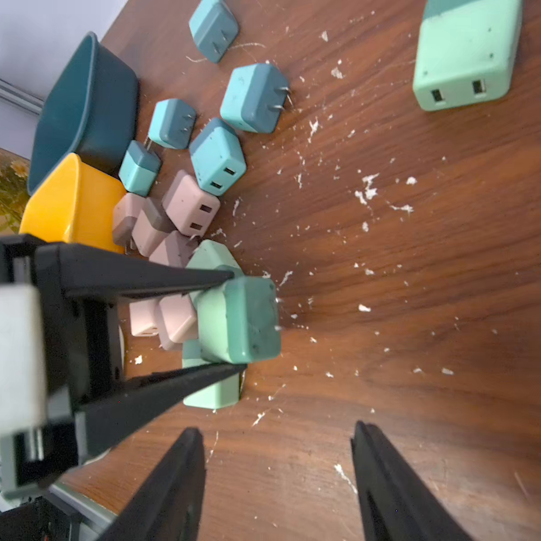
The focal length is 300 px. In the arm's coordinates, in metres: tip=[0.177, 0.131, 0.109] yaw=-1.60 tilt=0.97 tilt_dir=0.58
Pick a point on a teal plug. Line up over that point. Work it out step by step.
Teal plug: at (469, 30)
Going straight down, the gripper lands at: (382, 412)
Offset right in the picture: about 0.069 m
Offset up in the picture: about 0.165 m
Picture right, in the arm's axes = (cos(yaw), sin(yaw)) = (cos(-1.60), sin(-1.60)) = (-0.029, -1.000)
Picture up, in the arm's axes = (-sin(yaw), cos(yaw)) = (1.000, -0.029)
Move = offset right * picture right + offset up * picture up = 0.069 * (-0.029, -1.000) + 0.165 * (1.000, -0.029) = (0.163, -0.074) m
Goal = tip + move = (0.177, 0.131) + (0.163, -0.074) = (0.340, 0.057) m
Distance to move = sqrt(0.163^2 + (-0.074)^2) = 0.179 m
Lined up before moving (within 0.02 m)? 0.179 >= 0.02, so no
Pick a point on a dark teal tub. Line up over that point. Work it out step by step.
Dark teal tub: at (88, 119)
Going straight down, the gripper lands at: (382, 412)
Offset right in the picture: about -0.306 m
Offset up in the picture: about 0.293 m
Picture right, in the arm's axes = (cos(yaw), sin(yaw)) = (cos(-1.60), sin(-1.60)) = (-0.029, -1.000)
Picture up, in the arm's axes = (-sin(yaw), cos(yaw)) = (1.000, -0.029)
Move = offset right * picture right + offset up * picture up = -0.306 * (-0.029, -1.000) + 0.293 * (1.000, -0.029) = (0.302, 0.298) m
Goal = tip + move = (0.177, 0.131) + (0.302, 0.298) = (0.479, 0.429) m
Distance to move = sqrt(0.302^2 + 0.298^2) = 0.424 m
Lined up before moving (within 0.02 m)? 0.424 >= 0.02, so no
